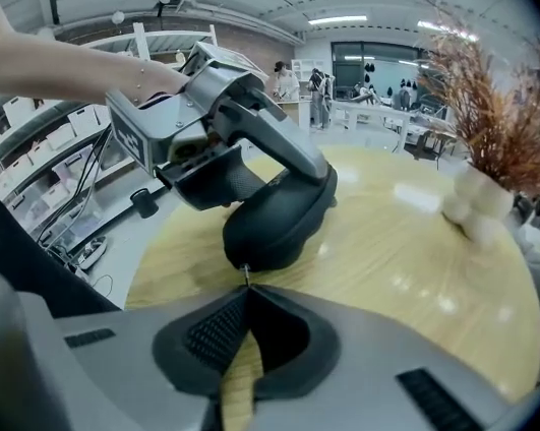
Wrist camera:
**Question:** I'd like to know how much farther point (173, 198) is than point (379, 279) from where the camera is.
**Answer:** 142.6 cm

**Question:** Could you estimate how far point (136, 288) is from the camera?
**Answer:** 11.8 cm

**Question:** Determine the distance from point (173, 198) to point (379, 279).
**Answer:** 188.3 cm

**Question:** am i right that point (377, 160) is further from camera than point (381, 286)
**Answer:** yes

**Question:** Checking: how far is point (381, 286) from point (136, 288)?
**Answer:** 23.5 cm

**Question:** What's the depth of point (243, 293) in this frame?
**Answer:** 8.0 cm

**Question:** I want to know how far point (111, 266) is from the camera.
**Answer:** 86.5 cm

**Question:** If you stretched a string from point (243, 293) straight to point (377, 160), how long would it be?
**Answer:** 36.5 cm

